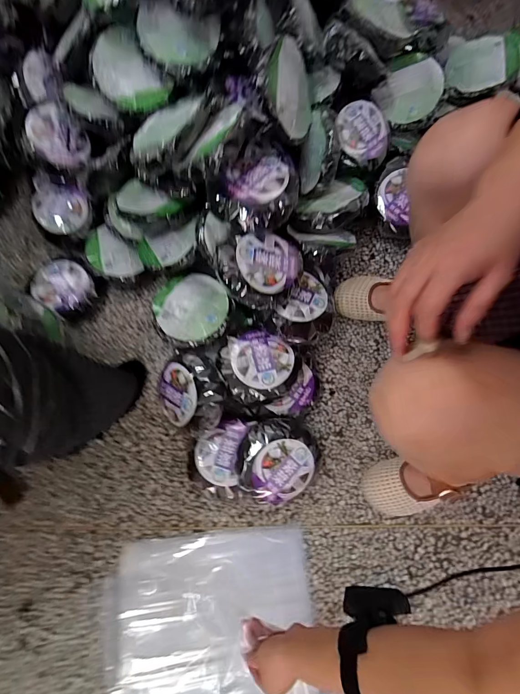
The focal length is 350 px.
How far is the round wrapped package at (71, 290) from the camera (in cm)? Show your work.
Edges: (38, 268), (97, 307)
Actual size ≈ 16.2 cm
Apparent size = sqrt((97 - 38)^2 + (307 - 268)^2) = 71 px
Depth = focal length * actual size / apparent size = 350 * 16.2 / 71 = 79.9 cm
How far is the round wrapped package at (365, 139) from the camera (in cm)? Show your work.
Edges: (362, 99), (362, 168)
Actual size ≈ 15.0 cm
Apparent size = 168 - 99 = 69 px
Depth = focal length * actual size / apparent size = 350 * 15.0 / 69 = 76.1 cm
